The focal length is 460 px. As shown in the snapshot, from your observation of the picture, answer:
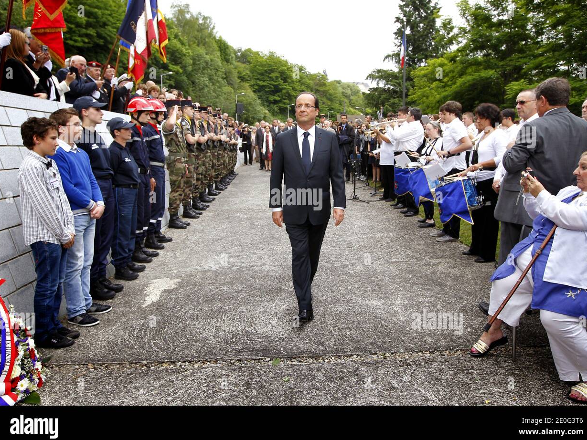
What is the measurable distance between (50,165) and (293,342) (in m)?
2.71

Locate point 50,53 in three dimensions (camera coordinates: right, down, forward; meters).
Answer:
(-3.57, -2.44, 6.72)

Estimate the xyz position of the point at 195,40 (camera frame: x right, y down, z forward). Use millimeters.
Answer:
(-15429, -28128, 71735)

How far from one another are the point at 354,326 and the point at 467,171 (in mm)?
3397

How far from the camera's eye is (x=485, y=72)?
29291 millimetres

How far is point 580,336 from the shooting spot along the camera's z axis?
125 inches

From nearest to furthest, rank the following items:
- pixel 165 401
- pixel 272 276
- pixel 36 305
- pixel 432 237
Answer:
pixel 165 401 < pixel 36 305 < pixel 272 276 < pixel 432 237

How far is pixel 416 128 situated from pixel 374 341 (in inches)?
272

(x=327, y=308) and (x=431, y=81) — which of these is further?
(x=431, y=81)

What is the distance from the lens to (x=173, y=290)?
572 cm

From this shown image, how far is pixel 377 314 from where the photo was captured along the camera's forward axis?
4744mm

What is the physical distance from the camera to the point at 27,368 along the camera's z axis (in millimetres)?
3181

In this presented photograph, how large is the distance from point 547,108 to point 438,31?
57453mm

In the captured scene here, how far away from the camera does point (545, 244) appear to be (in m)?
3.45

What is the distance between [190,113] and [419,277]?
715cm

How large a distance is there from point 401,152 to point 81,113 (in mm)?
6890

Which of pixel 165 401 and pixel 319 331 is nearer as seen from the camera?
pixel 165 401

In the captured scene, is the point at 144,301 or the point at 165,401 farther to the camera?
the point at 144,301

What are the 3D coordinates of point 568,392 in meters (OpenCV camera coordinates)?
(1.94, 1.22, 3.21)

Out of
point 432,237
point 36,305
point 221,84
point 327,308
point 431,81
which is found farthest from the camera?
point 221,84

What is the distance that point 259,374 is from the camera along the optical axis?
3572 millimetres

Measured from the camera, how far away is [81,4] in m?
37.6

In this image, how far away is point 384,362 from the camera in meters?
3.72
